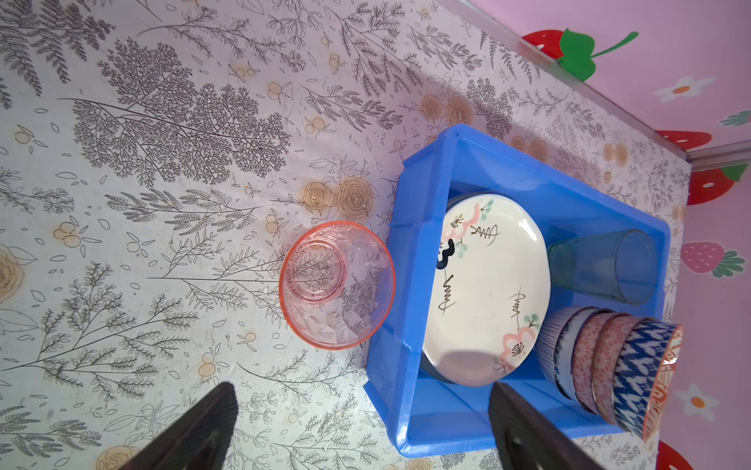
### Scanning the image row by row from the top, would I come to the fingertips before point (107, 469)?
Yes.

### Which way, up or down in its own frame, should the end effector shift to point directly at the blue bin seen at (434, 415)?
Down.

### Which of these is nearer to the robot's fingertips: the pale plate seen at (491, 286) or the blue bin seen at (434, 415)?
The blue bin.

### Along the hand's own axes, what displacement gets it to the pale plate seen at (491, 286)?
Right by 15.5 cm, down by 9.3 cm, forward by 19.7 cm.

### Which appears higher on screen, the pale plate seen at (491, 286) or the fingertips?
The pale plate seen at (491, 286).

